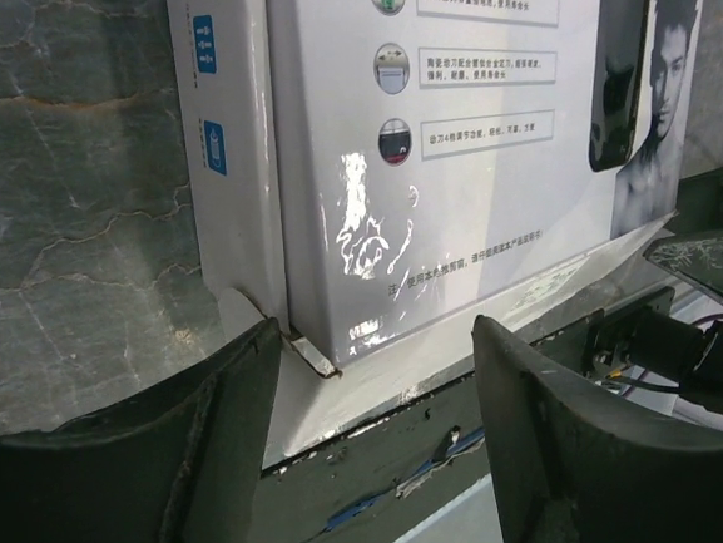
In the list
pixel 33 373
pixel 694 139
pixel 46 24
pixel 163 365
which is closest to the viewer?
pixel 46 24

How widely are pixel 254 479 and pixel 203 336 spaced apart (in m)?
0.10

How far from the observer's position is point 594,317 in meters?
0.47

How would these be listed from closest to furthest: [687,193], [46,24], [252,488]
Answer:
[252,488]
[46,24]
[687,193]

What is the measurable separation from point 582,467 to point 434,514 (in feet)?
1.17

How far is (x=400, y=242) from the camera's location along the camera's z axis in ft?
0.49

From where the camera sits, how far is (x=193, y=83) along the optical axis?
158mm

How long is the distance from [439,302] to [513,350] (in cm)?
6.0

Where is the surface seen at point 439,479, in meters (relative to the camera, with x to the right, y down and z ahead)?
(0.059, 0.157, 0.370)

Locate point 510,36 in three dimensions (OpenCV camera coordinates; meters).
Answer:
(0.050, -0.079, 0.161)

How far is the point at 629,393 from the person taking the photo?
0.59 m

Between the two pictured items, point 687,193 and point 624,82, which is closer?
point 624,82

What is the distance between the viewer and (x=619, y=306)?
502 mm

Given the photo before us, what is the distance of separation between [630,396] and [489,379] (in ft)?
1.87

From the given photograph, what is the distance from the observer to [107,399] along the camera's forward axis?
195 millimetres

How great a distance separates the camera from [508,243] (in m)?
0.19

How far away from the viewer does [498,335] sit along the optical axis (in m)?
0.12

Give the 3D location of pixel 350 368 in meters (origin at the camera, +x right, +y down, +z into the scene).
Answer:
(-0.003, 0.028, 0.146)

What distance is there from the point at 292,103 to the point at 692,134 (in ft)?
1.72

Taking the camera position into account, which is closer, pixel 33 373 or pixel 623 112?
pixel 33 373

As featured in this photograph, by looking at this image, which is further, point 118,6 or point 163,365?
point 163,365

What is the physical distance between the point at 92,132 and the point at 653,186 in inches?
10.54

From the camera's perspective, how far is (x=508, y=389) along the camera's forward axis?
4.14 inches
